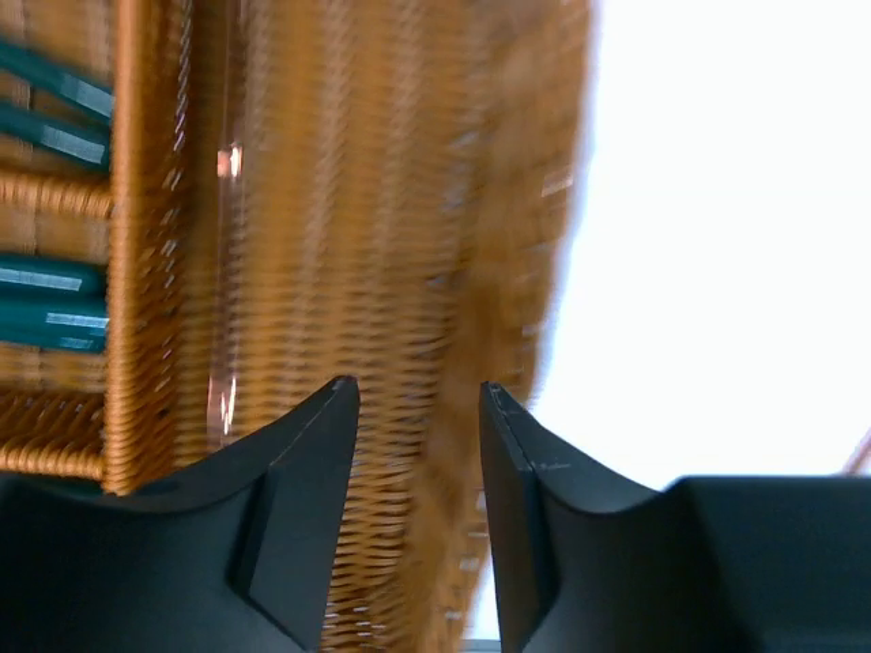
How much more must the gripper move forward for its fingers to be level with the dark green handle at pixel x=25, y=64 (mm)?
approximately 99 millimetres
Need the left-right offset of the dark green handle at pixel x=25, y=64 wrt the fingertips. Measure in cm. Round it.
13 centimetres to the left
